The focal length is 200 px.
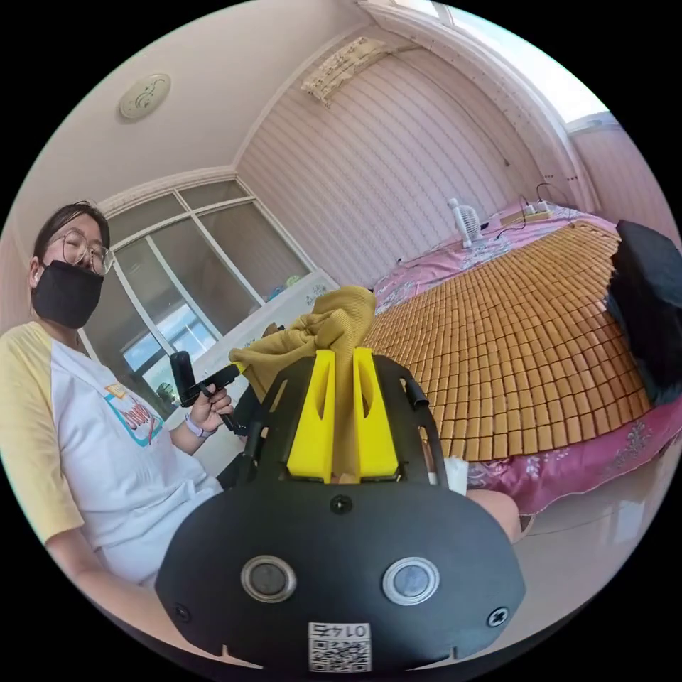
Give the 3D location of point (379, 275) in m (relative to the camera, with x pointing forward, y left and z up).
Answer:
(2.269, -0.472, 0.842)

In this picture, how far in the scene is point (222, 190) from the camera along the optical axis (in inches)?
74.45

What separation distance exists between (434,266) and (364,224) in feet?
3.806

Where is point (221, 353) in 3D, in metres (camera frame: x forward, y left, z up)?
(1.468, 0.979, -0.060)

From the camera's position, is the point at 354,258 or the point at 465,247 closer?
the point at 465,247

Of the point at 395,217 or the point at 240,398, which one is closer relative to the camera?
the point at 240,398

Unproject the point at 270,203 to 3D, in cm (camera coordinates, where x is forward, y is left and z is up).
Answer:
(214.2, 92.4, 189.2)

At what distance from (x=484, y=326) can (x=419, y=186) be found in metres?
1.830

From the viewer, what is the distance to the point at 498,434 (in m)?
0.256

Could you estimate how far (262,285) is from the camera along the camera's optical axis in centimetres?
205.9

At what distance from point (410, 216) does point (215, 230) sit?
214.6 centimetres

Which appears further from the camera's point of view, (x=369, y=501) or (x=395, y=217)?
(x=395, y=217)

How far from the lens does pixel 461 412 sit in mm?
346

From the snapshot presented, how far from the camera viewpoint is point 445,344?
1.798 ft

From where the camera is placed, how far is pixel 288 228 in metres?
2.308

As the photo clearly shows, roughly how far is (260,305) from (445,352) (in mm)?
1817

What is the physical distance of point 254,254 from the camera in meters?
2.067

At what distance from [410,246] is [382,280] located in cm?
54.1

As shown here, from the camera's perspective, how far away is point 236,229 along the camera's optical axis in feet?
6.415

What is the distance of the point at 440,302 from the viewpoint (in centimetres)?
77.4

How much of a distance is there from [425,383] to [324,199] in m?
2.322

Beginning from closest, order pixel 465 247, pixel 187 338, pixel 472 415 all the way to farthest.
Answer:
pixel 472 415
pixel 465 247
pixel 187 338

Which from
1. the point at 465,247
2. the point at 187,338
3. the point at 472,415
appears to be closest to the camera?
the point at 472,415
